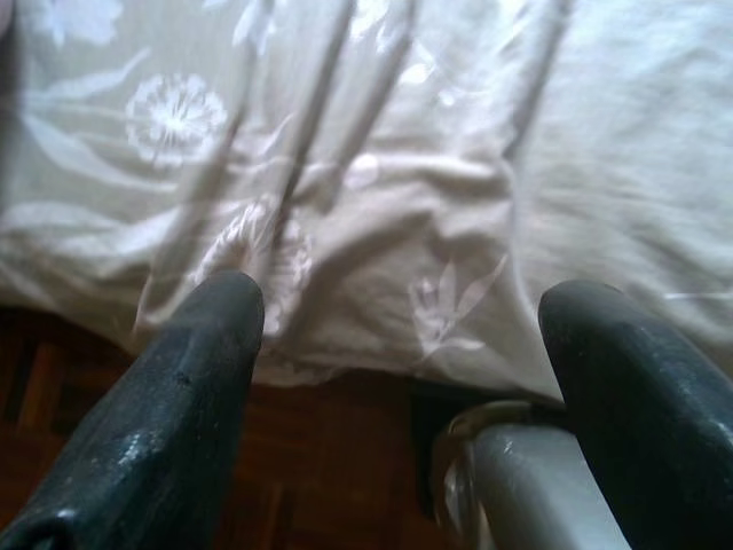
[INFO] closer: point column 78, row 298 or point column 190, row 435: point column 190, row 435
[INFO] closer: point column 638, row 360 or point column 219, row 70: point column 638, row 360
[INFO] closer: point column 592, row 119 or point column 670, row 405: point column 670, row 405
[INFO] dist point column 670, row 405 to point column 219, row 70: 11.6 inches
[INFO] point column 73, row 292 depth: 11.5 inches
[INFO] Euclidean point column 638, row 360–point column 78, row 298: 12.6 inches
